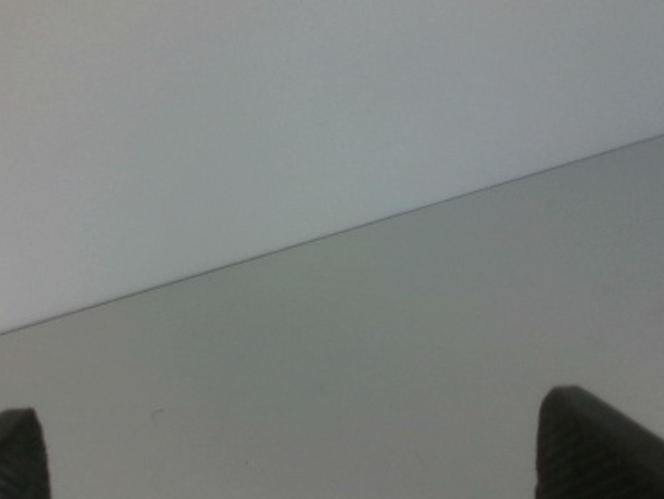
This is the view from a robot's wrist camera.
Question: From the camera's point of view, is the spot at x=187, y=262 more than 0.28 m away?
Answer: yes

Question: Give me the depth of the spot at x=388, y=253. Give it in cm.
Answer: 63.8 cm

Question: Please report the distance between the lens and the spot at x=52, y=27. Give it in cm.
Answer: 46.0 cm

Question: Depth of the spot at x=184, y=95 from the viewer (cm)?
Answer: 52.0 cm

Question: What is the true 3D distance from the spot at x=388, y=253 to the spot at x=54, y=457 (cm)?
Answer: 28.8 cm

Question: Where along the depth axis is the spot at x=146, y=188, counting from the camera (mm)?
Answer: 558 mm

